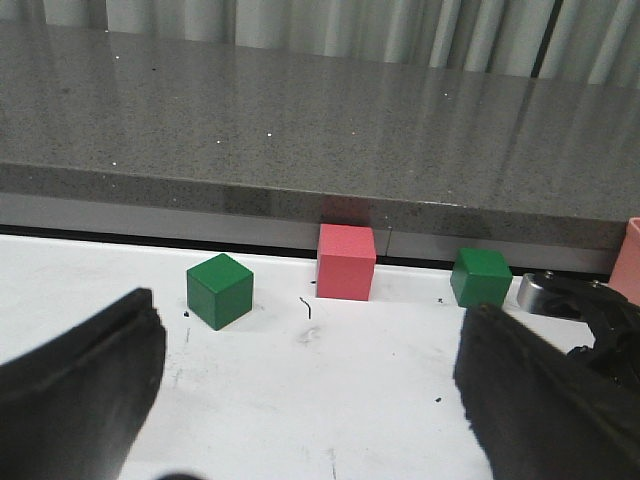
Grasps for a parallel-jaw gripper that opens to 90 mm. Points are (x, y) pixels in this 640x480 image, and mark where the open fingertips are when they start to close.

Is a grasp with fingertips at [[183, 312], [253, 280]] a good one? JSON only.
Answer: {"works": true}

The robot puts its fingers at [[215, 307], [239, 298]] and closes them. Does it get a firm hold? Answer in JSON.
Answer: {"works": false, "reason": "too_narrow"}

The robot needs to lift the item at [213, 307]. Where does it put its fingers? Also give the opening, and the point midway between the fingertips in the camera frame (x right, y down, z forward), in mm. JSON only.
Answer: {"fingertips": [[183, 280], [236, 324]], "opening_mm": 87, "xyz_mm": [-112, 83, 491]}

